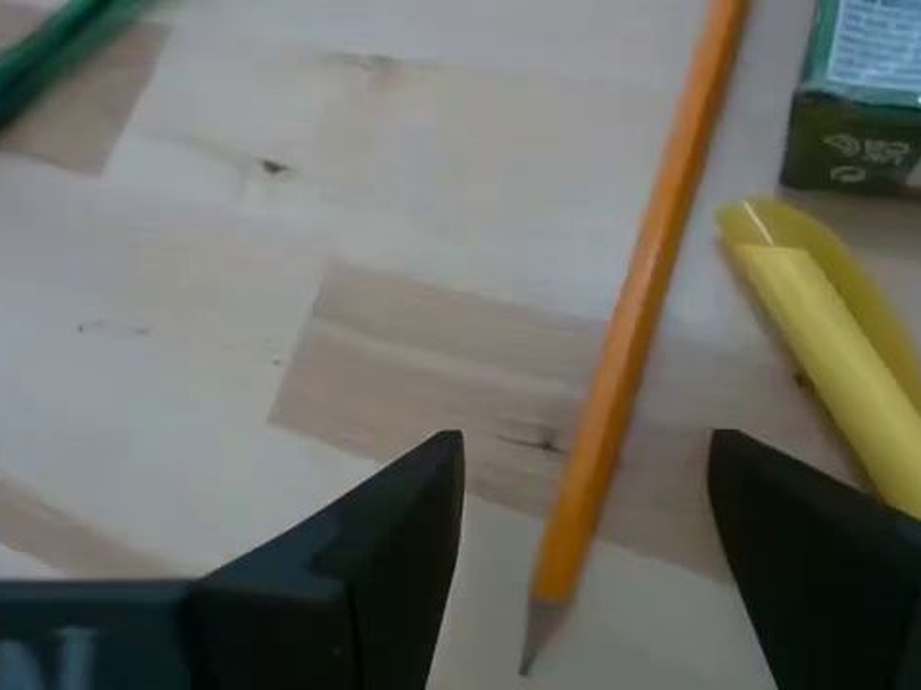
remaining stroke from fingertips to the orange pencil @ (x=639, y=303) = 0.5 in
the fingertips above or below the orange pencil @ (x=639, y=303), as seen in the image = below
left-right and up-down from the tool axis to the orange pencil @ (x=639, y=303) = right: 0.3 in and up: 0.9 in
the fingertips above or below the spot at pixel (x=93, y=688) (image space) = above
